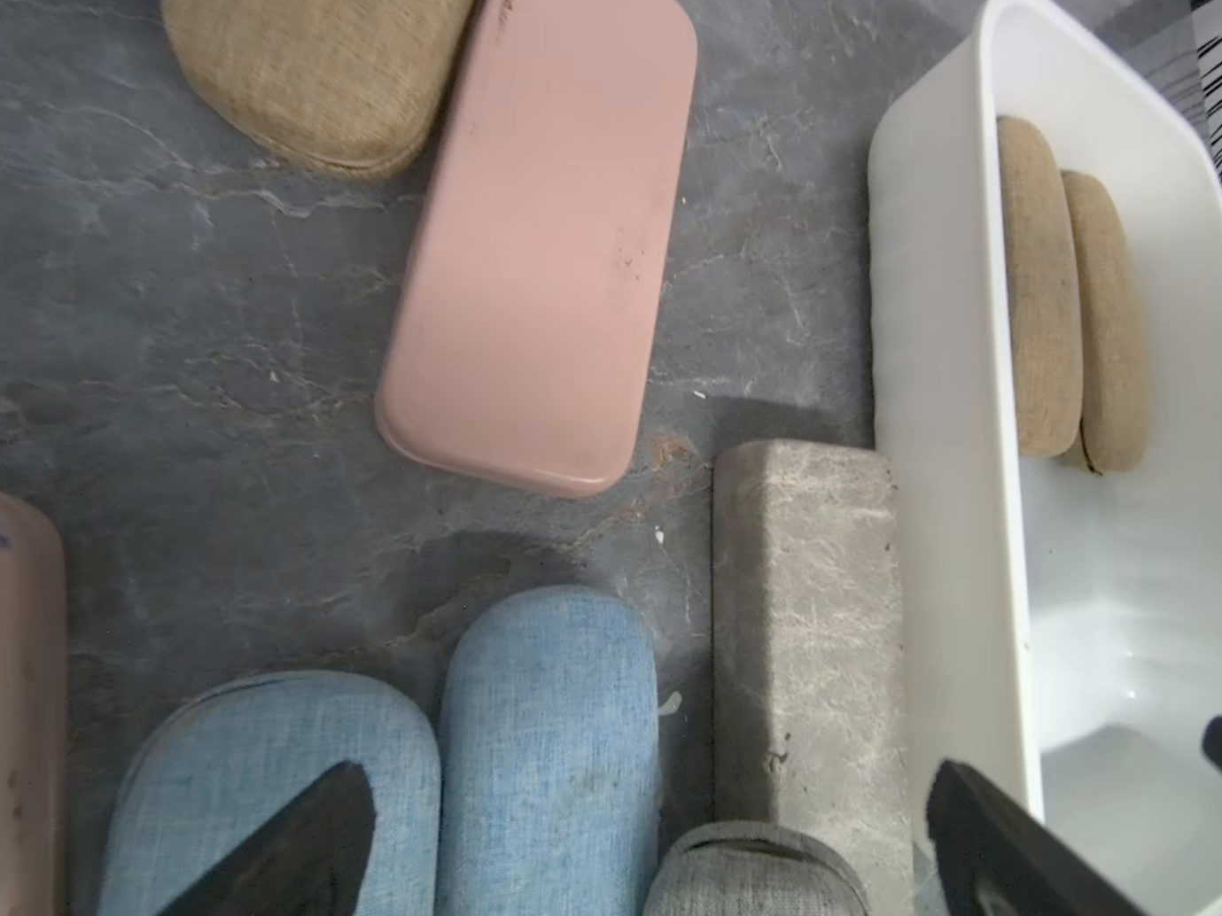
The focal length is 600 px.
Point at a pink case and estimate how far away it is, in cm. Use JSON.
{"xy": [514, 380], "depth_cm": 15.7}
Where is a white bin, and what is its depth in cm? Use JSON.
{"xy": [1093, 612], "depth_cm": 35.1}
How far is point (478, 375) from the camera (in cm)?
15.2
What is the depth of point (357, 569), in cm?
16.1
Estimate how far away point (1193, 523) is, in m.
0.332
